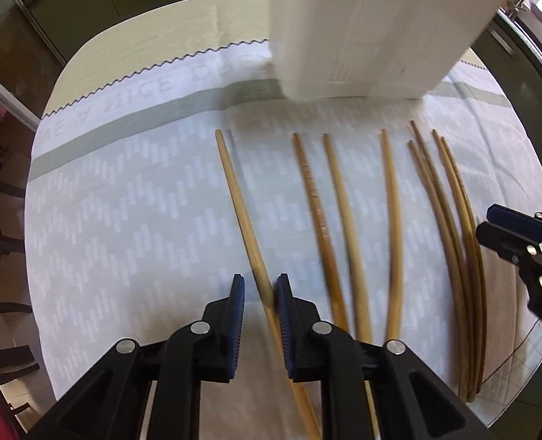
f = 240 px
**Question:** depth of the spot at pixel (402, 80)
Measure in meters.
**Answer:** 0.139 metres.

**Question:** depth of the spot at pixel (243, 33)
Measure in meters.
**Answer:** 0.173 metres.

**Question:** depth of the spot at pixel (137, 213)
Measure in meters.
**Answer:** 0.134 metres.

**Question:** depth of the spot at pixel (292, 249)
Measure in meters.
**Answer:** 0.134 metres.

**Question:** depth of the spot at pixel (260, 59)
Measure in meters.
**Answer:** 0.165 metres.

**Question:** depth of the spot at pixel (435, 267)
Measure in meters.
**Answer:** 0.135 metres.

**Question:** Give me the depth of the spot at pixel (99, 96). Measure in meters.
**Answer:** 0.155 metres.

